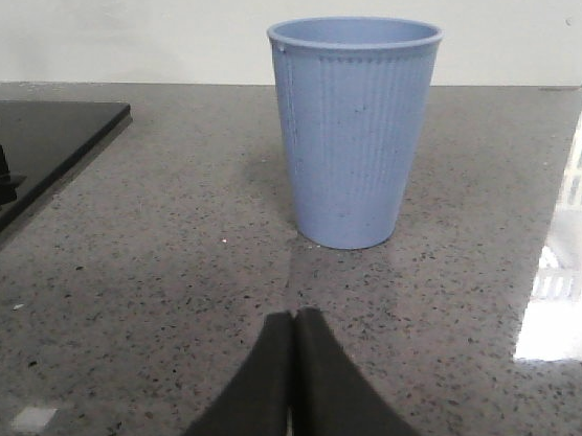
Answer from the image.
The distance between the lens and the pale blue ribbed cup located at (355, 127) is 23 centimetres.
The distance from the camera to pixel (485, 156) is 39 centimetres.
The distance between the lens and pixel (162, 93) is 52 centimetres.
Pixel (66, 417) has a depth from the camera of 18 centimetres.
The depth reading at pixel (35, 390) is 19 centimetres.
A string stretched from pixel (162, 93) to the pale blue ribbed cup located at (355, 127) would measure 35 centimetres.
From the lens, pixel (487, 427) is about 18 centimetres away.
